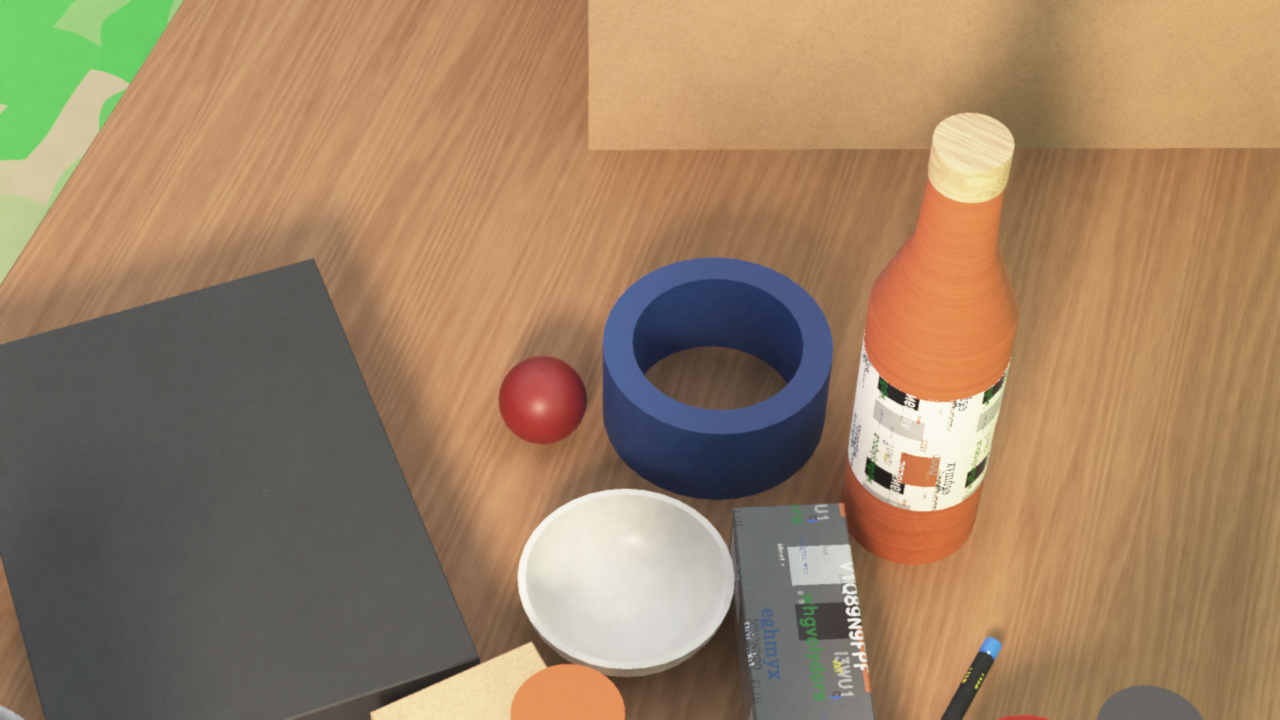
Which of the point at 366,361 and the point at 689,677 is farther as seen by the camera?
the point at 366,361

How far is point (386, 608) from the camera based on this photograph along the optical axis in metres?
0.946

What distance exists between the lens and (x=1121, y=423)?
1071 millimetres

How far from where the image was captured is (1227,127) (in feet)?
3.852

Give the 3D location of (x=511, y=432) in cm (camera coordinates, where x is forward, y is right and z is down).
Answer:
(106.2, -5.9, 3.3)

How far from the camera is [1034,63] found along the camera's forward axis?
1.137m

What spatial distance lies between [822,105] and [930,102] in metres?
0.054

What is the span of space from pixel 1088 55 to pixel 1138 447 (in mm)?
201

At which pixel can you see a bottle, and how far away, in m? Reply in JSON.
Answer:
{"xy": [935, 357], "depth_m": 0.912}

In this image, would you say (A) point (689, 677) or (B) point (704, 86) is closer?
(A) point (689, 677)

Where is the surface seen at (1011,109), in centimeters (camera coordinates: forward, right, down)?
(116.1, 18.5, -12.5)

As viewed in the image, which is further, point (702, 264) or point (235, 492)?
point (702, 264)

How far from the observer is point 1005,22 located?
1116mm

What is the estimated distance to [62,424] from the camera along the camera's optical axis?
100.4cm

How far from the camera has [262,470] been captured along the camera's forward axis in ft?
3.247

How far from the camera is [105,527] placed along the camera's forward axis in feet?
3.181

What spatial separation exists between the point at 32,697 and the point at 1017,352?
0.471 m

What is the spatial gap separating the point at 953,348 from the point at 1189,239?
0.283 metres
